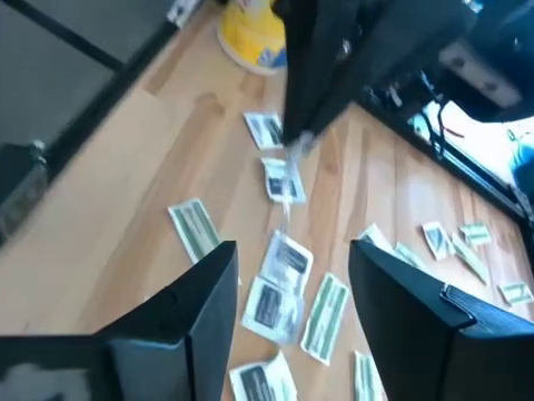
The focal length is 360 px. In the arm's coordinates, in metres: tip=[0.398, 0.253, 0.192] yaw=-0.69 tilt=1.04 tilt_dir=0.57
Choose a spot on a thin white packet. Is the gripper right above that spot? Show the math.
Thin white packet: pixel (273, 316)
Where the gripper would land: (149, 366)
Gap right in the picture: about 0.103 m
Gap up in the picture: about 0.051 m
Picture right, in the arm's axes = (cos(yaw), sin(yaw)) = (cos(-0.69), sin(-0.69)) = (0.771, -0.637)
Picture up, in the arm's axes = (-sin(yaw), cos(yaw)) = (0.637, 0.771)
Move = gap right * picture right + gap up * picture up = 0.103 * (0.771, -0.637) + 0.051 * (0.637, 0.771) = (0.112, -0.026) m
Goal = tip + move = (0.398, 0.253) + (0.112, -0.026) = (0.510, 0.227) m
Distance to move = sqrt(0.112^2 + (-0.026)^2) = 0.115 m
Lined up (within 0.02 m)? 0.115 >= 0.02, so no
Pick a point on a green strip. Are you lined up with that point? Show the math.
Green strip: pixel (332, 332)
Where the gripper would land: (149, 366)
Gap right in the picture: about 0.171 m
Gap up in the picture: about 0.047 m
Picture right, in the arm's axes = (cos(yaw), sin(yaw)) = (cos(-0.69), sin(-0.69)) = (0.771, -0.637)
Picture up, in the arm's axes = (-sin(yaw), cos(yaw)) = (0.637, 0.771)
Move = gap right * picture right + gap up * picture up = 0.171 * (0.771, -0.637) + 0.047 * (0.637, 0.771) = (0.162, -0.073) m
Goal = tip + move = (0.398, 0.253) + (0.162, -0.073) = (0.560, 0.180) m
Distance to move = sqrt(0.162^2 + (-0.073)^2) = 0.178 m
Lined up (within 0.02 m)? 0.178 >= 0.02, so no
